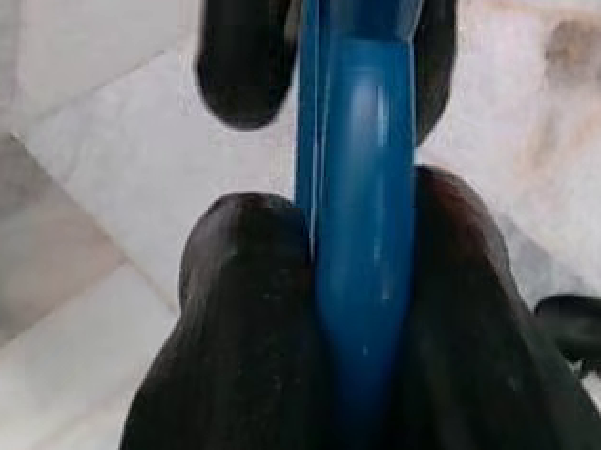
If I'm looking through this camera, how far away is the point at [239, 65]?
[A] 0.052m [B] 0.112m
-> [B]
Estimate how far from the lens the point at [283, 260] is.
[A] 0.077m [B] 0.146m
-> [A]
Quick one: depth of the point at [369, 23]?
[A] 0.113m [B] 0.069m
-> [B]
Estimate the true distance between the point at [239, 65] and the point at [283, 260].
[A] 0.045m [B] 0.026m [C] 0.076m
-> [A]
